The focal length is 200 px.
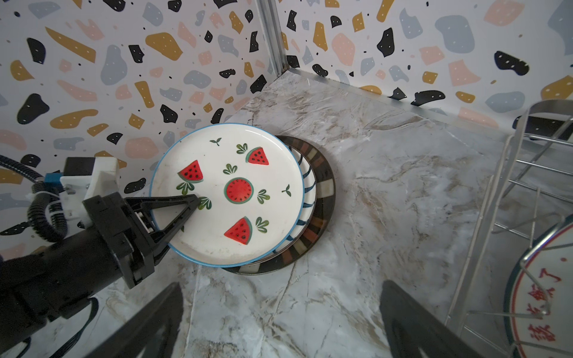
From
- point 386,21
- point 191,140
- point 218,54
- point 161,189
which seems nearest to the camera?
point 161,189

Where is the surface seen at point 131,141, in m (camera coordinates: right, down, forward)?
(-0.325, -0.073, 0.430)

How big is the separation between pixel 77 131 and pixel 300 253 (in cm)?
45.0

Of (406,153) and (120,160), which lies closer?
(406,153)

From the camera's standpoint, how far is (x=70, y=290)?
0.550ft

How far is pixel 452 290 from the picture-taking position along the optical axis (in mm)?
212

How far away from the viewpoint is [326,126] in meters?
0.390

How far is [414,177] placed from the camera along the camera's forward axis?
0.958 ft

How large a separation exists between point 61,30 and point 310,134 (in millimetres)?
425

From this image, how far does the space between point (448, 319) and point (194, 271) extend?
0.306 metres

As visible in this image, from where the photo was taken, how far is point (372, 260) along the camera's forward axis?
0.806 feet

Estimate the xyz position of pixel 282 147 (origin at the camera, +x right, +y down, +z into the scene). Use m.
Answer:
(0.000, -0.046, 0.318)

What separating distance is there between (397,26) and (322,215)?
1.042ft

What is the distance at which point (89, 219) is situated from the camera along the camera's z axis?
0.200 meters

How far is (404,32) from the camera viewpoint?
328mm

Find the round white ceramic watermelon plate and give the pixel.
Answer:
[235,191]

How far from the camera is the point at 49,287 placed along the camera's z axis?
0.160 m

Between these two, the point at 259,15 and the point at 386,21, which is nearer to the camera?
the point at 386,21
